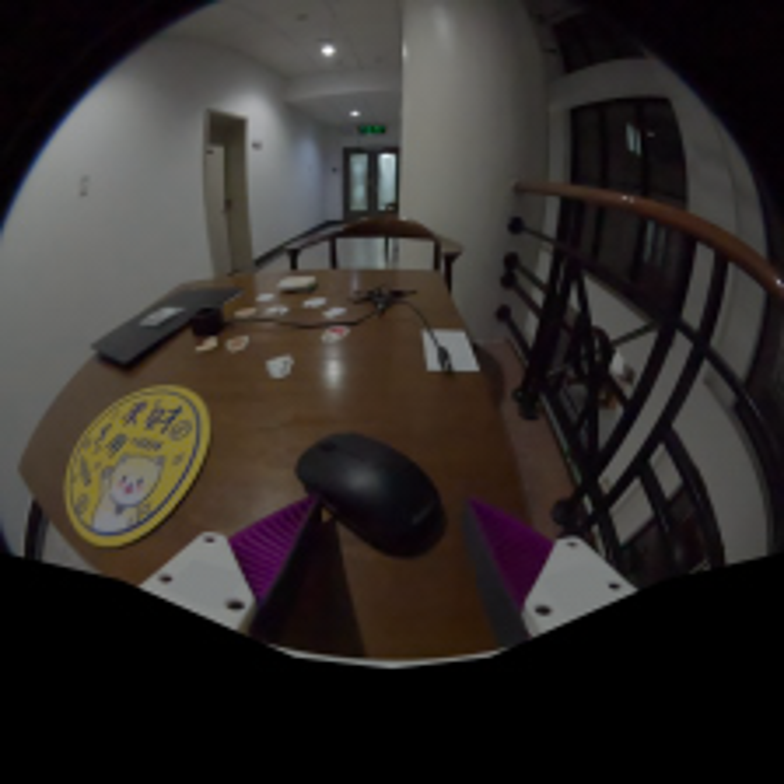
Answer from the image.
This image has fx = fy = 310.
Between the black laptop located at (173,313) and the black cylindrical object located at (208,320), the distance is 6.2in.
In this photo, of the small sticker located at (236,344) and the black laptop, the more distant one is the black laptop.
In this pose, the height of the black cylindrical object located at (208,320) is 1.3in.
